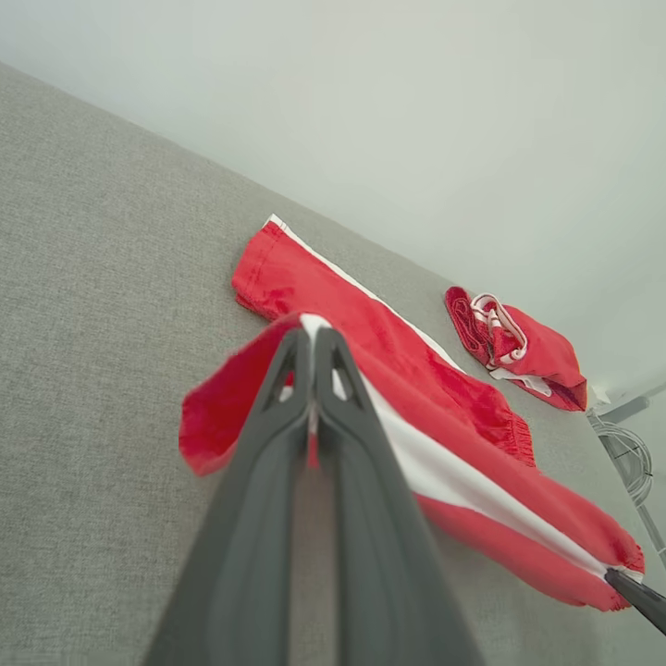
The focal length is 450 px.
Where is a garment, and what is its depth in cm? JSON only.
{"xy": [524, 352], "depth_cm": 47.9}
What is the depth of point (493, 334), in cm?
49.4
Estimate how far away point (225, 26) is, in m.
0.491
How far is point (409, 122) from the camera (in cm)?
61.0
